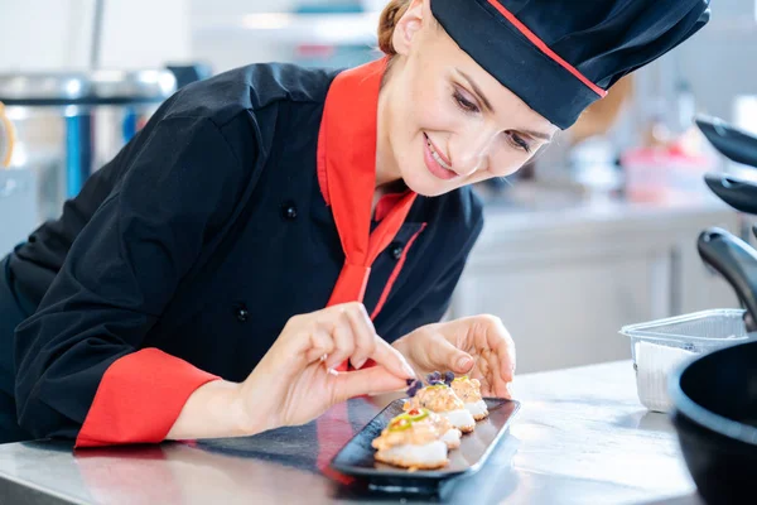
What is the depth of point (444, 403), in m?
1.226
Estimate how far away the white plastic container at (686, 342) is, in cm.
131.5
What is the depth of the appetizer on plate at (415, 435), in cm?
104.6
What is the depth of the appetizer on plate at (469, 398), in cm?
128.2
